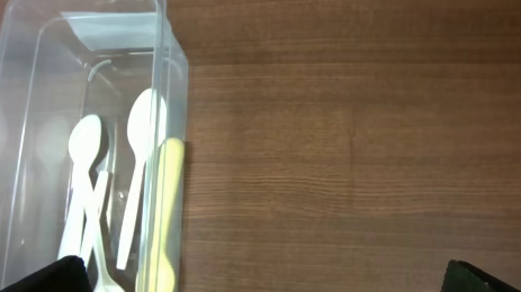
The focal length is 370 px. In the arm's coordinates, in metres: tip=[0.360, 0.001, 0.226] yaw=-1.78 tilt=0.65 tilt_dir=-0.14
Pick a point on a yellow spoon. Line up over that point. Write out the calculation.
Yellow spoon: at (161, 273)
Spot straight below the gripper: (280, 240)
Gap right in the image ≈ -0.103 m
Gap up in the image ≈ -0.028 m
Image right, in the arm's axes = (cos(yaw), sin(yaw)) = (cos(-1.78), sin(-1.78)) = (-0.208, -0.978)
Image up, in the arm's axes = (-sin(yaw), cos(yaw)) = (0.978, -0.208)
Move = gap right × image right + gap up × image up = -0.103 × (-0.208, -0.978) + (-0.028) × (0.978, -0.208) = (-0.006, 0.107) m
Goal = tip + move = (0.360, 0.001) + (-0.006, 0.107) = (0.354, 0.108) m
Length of the move = √((-0.006)² + 0.107²) = 0.107 m
Already lined up (within 0.02 m)? 0.107 ≥ 0.02, so no
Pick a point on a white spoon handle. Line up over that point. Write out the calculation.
White spoon handle: at (126, 233)
Spot straight below the gripper: (280, 240)
Gap right in the image ≈ -0.142 m
Gap up in the image ≈ 0.006 m
Image right, in the arm's axes = (cos(yaw), sin(yaw)) = (cos(-1.78), sin(-1.78)) = (-0.208, -0.978)
Image up, in the arm's axes = (-sin(yaw), cos(yaw)) = (0.978, -0.208)
Move = gap right × image right + gap up × image up = -0.142 × (-0.208, -0.978) + 0.006 × (0.978, -0.208) = (0.035, 0.138) m
Goal = tip + move = (0.360, 0.001) + (0.035, 0.138) = (0.395, 0.139) m
Length of the move = √(0.035² + 0.138²) = 0.142 m
Already lined up (within 0.02 m)? 0.142 ≥ 0.02, so no
